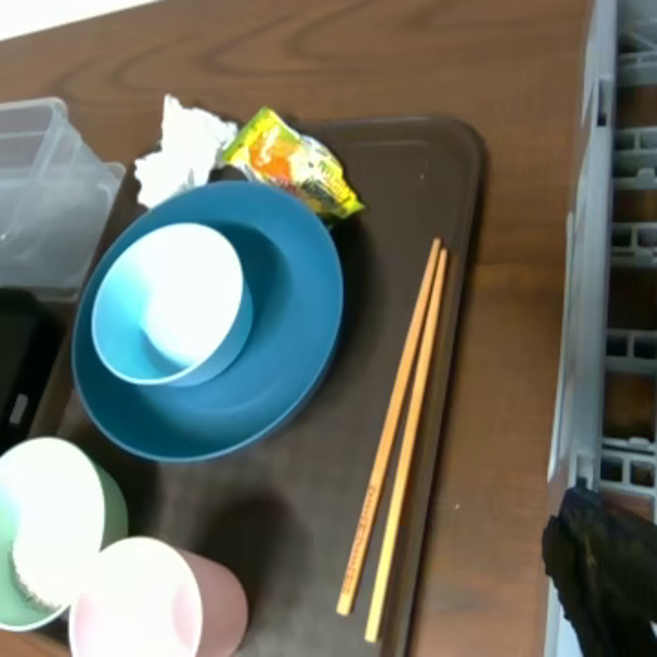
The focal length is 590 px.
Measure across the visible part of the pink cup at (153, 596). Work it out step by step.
Actual span ≈ 9.2 cm
Edge pixels: (79, 596), (243, 596)
Span in the image = 243 − 79 = 164 px
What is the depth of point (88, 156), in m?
0.492
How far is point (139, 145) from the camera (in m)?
0.554
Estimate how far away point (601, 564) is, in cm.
8.2
